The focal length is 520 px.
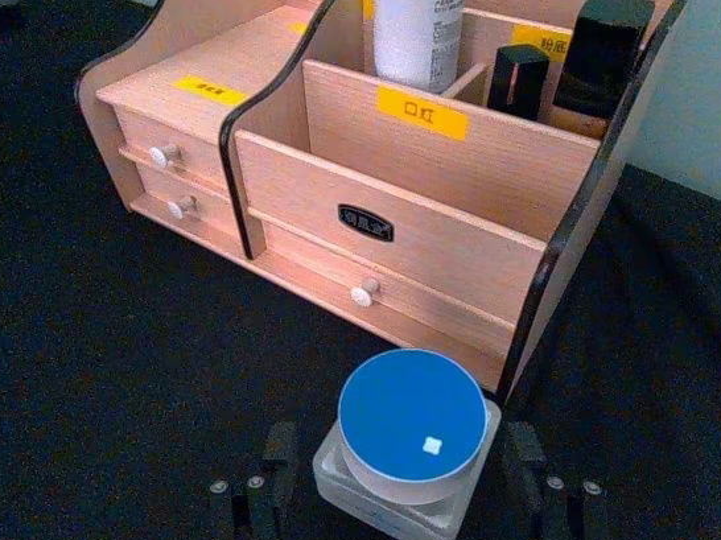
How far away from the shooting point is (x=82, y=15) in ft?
2.084

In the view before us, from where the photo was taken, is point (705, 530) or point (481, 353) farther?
point (481, 353)

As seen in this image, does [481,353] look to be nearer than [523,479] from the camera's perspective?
No

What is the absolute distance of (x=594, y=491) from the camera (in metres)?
0.131

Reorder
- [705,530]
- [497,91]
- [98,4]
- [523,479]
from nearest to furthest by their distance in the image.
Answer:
[523,479]
[705,530]
[497,91]
[98,4]

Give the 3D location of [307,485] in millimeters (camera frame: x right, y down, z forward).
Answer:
(-23, 93, 225)

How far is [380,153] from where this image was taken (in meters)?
0.288

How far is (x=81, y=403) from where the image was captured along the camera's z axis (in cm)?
25.9

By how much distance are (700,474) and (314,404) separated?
0.175 m

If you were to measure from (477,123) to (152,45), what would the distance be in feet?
0.697

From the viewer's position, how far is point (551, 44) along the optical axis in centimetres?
25.8

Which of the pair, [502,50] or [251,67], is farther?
[251,67]

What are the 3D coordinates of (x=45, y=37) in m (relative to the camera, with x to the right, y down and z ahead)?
(-0.351, -0.259, 0.587)

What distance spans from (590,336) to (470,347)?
0.220 ft

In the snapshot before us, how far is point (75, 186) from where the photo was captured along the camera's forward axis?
384mm

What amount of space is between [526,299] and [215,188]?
0.191 metres

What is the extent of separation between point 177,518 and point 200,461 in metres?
0.025

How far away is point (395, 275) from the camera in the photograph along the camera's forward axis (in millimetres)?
254

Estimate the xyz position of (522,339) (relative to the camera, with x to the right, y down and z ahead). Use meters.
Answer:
(0.066, 0.029, 0.210)

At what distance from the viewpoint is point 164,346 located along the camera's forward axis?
0.921 feet

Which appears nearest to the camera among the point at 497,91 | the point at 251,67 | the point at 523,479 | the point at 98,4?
the point at 523,479

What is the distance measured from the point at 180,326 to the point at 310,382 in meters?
0.083

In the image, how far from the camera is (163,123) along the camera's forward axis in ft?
0.944
